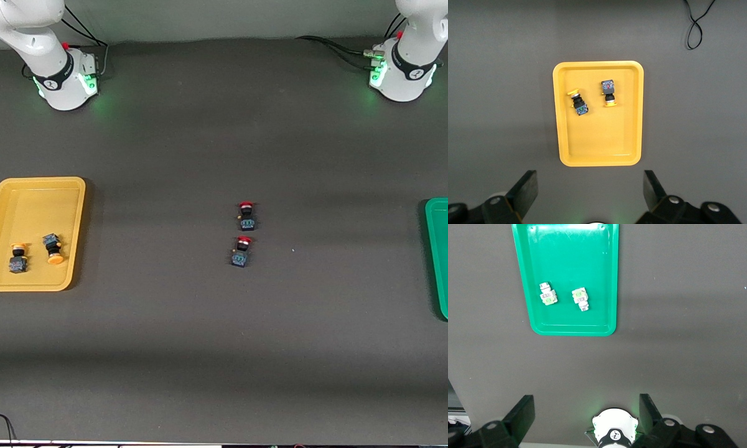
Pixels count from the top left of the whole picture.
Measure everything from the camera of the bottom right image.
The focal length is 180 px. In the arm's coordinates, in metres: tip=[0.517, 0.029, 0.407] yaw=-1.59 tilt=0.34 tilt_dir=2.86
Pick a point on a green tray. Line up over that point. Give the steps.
Green tray: at (569, 328)
Where the gripper would land: (607, 303)
Error right in the picture ≈ -0.119 m
Error up in the picture ≈ -0.081 m
Picture right, in the arm's axes = (cos(yaw), sin(yaw)) = (cos(-1.59), sin(-1.59)) = (-0.019, -1.000)
Picture up, in the arm's axes = (-sin(yaw), cos(yaw)) = (1.000, -0.019)
Move = error right * picture right + error up * picture up = -0.119 * (-0.019, -1.000) + (-0.081) * (1.000, -0.019) = (-0.079, 0.121) m
New position = tip + move = (0.517, 0.029) + (-0.079, 0.121) = (0.438, 0.150) m
Length of the move = sqrt((-0.079)^2 + 0.121^2) = 0.145 m
Lined up already (within 0.02 m)? 0.145 >= 0.02, so no
